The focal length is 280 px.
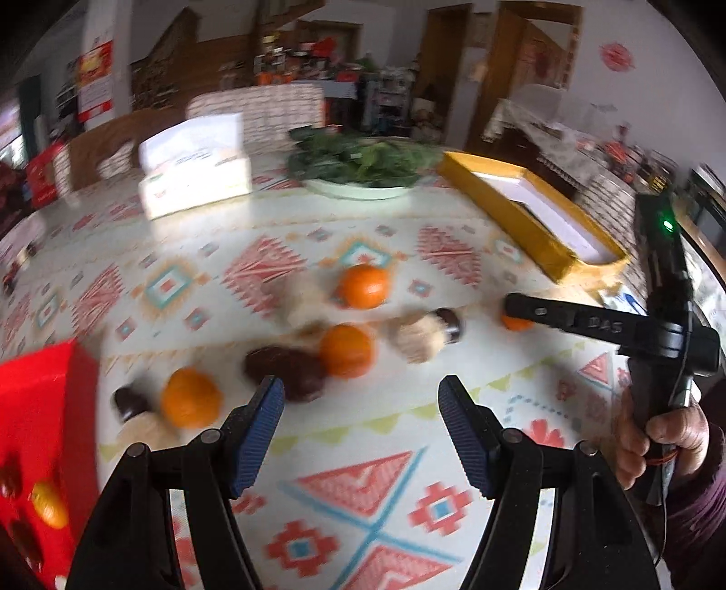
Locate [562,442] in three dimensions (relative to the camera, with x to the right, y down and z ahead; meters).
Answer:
(0.149, 0.101, 0.150)

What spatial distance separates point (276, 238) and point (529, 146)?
5.413 feet

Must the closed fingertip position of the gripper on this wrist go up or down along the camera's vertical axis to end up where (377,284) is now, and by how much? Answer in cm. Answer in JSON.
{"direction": "up", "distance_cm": 5.0}

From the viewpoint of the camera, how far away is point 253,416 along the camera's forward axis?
0.087 m

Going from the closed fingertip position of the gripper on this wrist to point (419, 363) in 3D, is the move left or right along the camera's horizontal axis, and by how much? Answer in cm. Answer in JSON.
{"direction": "right", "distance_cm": 3.9}

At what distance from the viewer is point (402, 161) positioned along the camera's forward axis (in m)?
0.333

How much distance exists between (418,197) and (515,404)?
0.991 ft

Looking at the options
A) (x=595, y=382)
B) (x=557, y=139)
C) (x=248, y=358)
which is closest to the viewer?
(x=248, y=358)

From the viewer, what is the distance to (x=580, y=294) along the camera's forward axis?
0.274 metres

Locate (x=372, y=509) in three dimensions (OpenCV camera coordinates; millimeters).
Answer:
(5, 108, 120)

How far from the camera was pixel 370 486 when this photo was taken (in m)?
0.129

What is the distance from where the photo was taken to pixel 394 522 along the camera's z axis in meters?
0.116

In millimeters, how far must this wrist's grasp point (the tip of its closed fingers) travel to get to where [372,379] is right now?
48

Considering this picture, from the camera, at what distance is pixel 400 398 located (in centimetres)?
16.8

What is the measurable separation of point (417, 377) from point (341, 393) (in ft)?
0.170

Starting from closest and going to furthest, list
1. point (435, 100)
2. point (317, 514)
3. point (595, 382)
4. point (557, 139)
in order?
point (317, 514)
point (595, 382)
point (557, 139)
point (435, 100)

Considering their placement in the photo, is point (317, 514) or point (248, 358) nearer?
point (317, 514)

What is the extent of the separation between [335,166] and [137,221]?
276 millimetres

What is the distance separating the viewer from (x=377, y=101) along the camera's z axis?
3.043m

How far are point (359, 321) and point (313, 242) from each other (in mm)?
105

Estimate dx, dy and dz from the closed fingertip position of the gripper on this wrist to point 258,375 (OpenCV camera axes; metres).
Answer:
(-0.058, 0.004, 0.015)

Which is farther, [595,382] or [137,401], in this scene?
[595,382]

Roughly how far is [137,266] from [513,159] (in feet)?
5.977

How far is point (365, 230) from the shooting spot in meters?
0.291

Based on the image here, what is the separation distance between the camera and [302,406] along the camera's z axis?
0.516 ft

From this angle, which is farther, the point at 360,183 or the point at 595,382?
the point at 360,183

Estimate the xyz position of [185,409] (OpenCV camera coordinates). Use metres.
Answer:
(-0.092, 0.054, 0.118)
